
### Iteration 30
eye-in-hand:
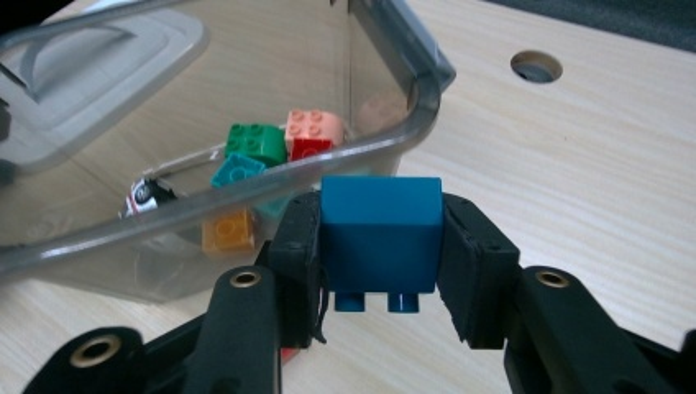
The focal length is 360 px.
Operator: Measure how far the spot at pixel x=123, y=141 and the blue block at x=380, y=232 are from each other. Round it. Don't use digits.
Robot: Twenty-seven centimetres.
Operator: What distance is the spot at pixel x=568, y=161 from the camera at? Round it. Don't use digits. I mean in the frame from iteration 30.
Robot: Thirty centimetres.

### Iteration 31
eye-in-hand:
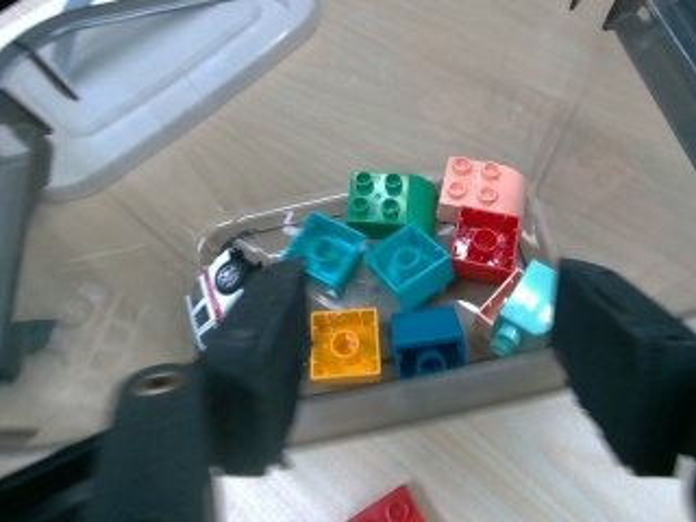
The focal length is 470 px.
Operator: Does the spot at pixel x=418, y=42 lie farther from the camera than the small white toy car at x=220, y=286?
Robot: Yes.
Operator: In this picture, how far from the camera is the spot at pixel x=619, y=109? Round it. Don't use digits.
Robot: Eighteen centimetres.
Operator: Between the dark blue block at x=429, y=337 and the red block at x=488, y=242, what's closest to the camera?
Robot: The dark blue block.
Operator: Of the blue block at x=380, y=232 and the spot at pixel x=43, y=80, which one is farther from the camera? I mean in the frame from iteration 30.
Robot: The spot at pixel x=43, y=80.
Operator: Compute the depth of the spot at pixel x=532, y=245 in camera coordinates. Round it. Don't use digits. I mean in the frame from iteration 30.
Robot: Twenty-six centimetres.

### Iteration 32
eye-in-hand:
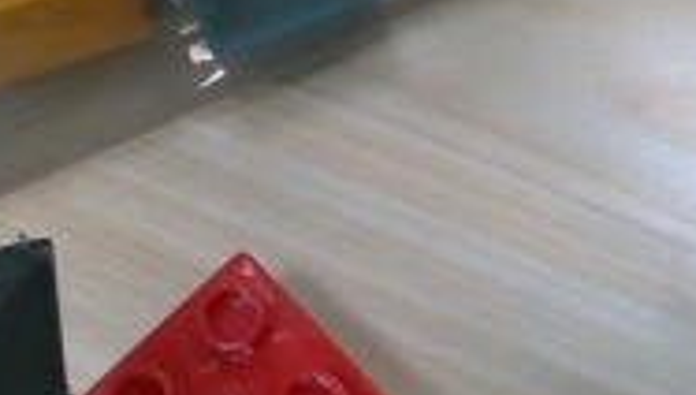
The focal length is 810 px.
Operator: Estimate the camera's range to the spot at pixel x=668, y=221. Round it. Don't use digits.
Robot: Thirteen centimetres.
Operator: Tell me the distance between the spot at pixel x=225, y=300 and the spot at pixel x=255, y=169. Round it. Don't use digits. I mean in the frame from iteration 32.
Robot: Three centimetres.

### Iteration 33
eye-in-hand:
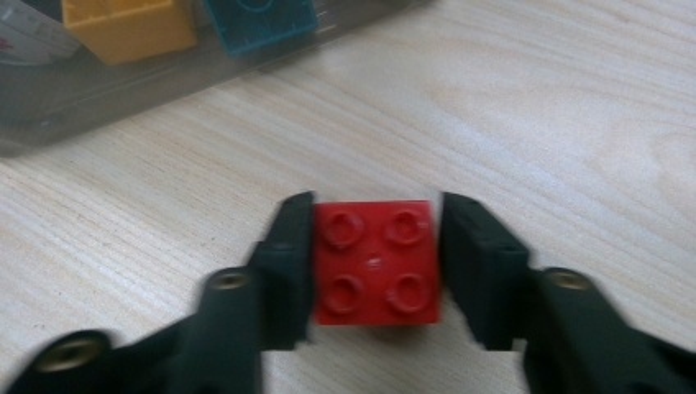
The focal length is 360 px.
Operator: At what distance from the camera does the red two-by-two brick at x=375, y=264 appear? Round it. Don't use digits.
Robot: Nine centimetres.
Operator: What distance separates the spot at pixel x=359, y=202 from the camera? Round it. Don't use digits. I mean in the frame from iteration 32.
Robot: Fourteen centimetres.
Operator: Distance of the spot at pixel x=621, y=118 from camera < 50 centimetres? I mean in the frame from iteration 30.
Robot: Yes.

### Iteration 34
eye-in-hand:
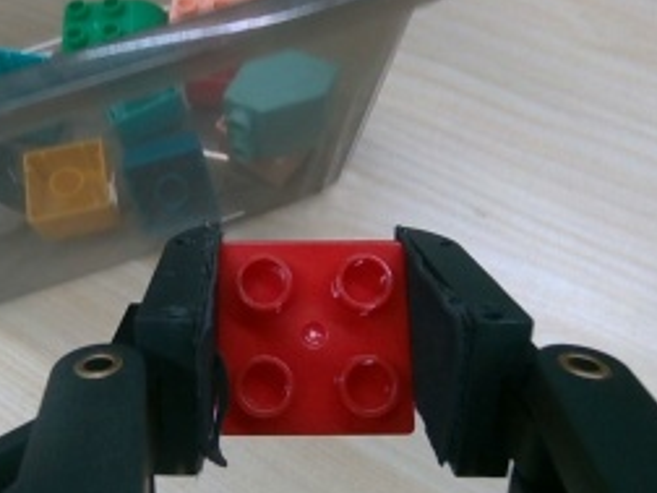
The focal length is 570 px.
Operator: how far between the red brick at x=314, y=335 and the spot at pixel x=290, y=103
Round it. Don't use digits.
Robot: Nine centimetres.
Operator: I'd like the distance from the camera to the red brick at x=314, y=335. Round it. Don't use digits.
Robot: Nine centimetres.
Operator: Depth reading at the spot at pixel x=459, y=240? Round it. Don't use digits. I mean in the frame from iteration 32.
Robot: Thirteen centimetres.
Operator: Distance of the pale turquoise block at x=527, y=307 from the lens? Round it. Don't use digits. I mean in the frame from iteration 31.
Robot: Nineteen centimetres.
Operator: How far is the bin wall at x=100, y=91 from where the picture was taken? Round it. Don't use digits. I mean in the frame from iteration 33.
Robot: Twelve centimetres.
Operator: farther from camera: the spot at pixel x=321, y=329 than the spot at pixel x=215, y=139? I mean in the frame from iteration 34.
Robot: No.
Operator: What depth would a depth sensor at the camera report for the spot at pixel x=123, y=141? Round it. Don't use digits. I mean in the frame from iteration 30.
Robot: Twenty-eight centimetres.
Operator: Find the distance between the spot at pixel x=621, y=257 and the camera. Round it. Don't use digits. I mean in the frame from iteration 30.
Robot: Twenty-six centimetres.
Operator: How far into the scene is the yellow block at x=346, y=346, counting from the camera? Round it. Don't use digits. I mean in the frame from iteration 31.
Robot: Twenty-two centimetres.
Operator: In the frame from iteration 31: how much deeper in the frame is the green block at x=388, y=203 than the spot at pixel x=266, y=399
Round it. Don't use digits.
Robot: Eighteen centimetres.
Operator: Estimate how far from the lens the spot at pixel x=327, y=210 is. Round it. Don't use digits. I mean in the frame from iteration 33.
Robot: Nine centimetres.
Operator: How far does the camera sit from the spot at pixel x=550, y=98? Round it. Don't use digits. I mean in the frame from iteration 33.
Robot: Twelve centimetres.
